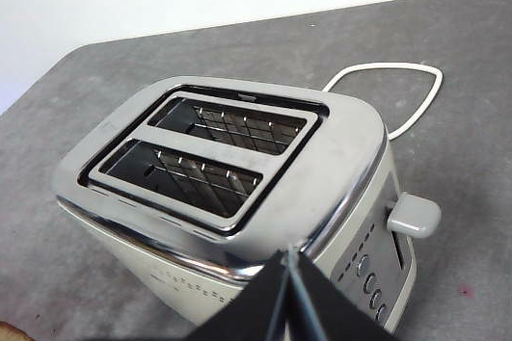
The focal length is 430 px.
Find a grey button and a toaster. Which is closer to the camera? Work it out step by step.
Grey button: at (364, 262), depth ≈ 26.8 cm
Toaster: at (210, 174), depth ≈ 31.1 cm
Comparison: 26.8 < 31.1
Closer to the camera: grey button
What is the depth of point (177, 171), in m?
0.343
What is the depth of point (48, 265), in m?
0.548
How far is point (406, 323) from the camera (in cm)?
36.3
